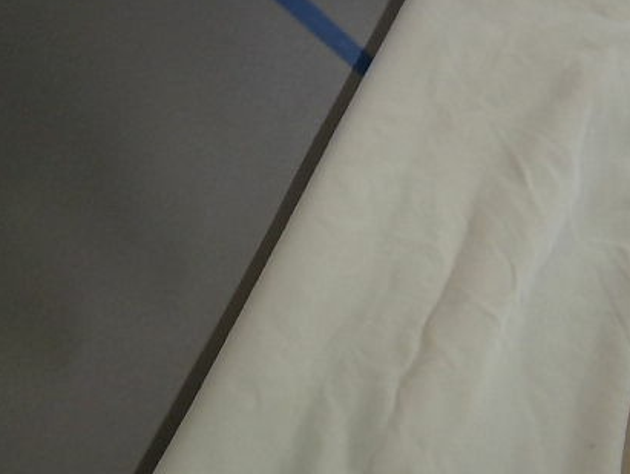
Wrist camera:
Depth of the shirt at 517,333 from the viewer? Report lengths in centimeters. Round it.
approx. 31 centimeters
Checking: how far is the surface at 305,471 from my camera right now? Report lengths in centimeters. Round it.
approx. 25 centimeters
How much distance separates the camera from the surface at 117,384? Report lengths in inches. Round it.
approx. 9 inches
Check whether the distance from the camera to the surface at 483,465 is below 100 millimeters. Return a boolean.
false
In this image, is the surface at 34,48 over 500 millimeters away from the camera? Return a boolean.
false
